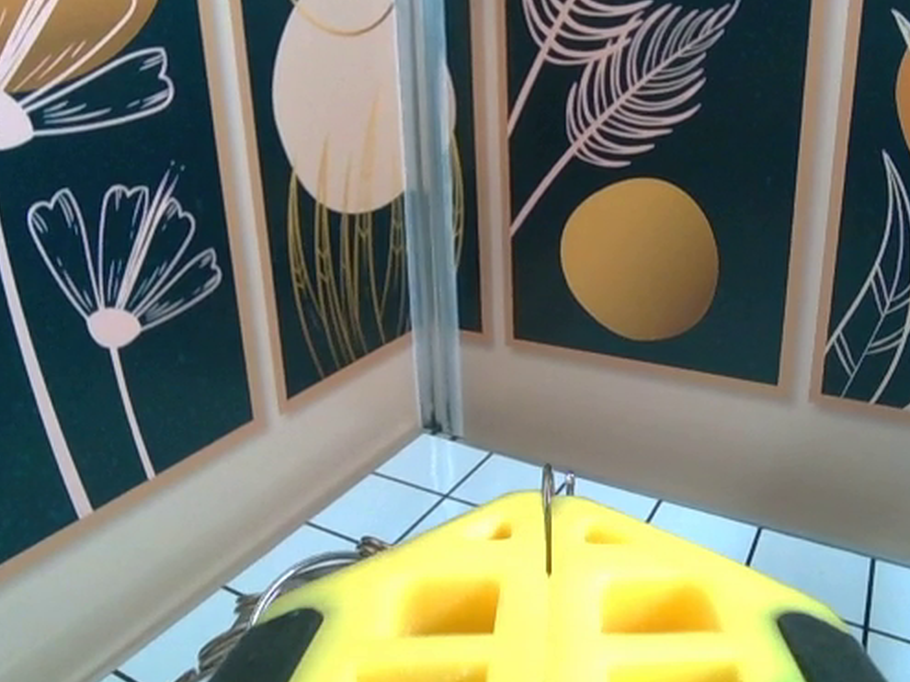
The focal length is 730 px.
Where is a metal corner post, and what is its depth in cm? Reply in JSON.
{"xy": [423, 120], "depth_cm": 82.9}
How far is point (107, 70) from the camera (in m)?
0.518
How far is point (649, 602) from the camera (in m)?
0.073
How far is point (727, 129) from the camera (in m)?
0.704
